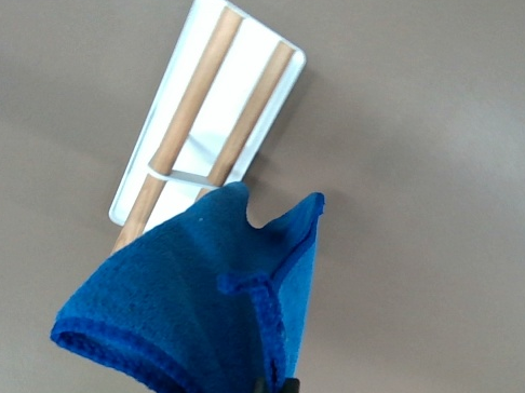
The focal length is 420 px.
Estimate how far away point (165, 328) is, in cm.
16.0
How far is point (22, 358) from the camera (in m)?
0.52
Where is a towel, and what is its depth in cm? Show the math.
Location: (196, 309)
Edges: (137, 239), (301, 334)
Apparent size = √((301 - 137)² + (334 - 239)²) = 190 px
Actual size ≈ 8.4 cm
Distance = focal length · actual size / apparent size = 420 · 8.4 / 190 = 18.6 cm
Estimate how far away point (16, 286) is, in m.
0.47
